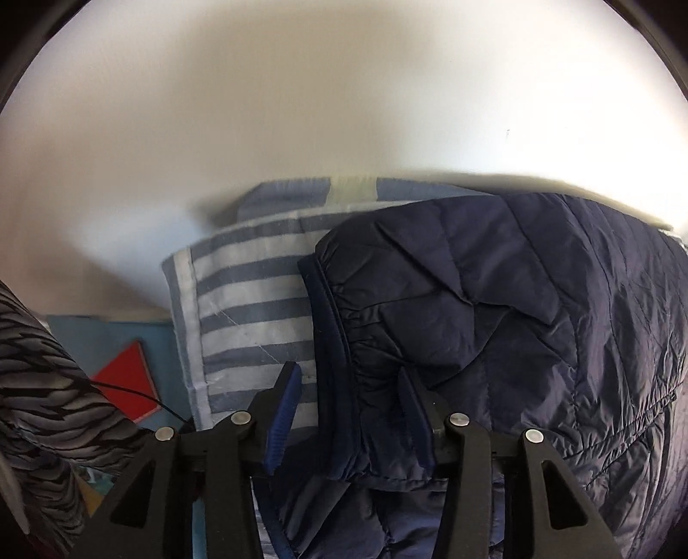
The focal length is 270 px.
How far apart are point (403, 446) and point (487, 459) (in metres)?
0.061

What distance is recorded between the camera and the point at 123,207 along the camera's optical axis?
164 mm

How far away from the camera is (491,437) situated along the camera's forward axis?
0.211ft

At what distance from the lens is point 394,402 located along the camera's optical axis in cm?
11.5

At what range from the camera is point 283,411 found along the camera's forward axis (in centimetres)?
8.1

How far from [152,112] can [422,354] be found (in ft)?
0.685

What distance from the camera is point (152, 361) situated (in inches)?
16.99

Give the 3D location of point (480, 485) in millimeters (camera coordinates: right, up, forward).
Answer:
(32, -45, 45)

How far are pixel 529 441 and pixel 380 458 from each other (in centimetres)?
7.1

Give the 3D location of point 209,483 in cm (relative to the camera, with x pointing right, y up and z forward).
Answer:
(-3.2, -4.4, 4.5)

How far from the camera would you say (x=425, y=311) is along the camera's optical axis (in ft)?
0.429

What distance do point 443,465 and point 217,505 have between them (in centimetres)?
5.8

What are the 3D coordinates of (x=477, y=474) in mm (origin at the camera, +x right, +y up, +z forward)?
(32, -43, 49)

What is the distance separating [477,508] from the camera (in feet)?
0.128

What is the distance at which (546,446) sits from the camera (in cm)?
5.2

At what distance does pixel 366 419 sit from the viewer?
0.374 feet
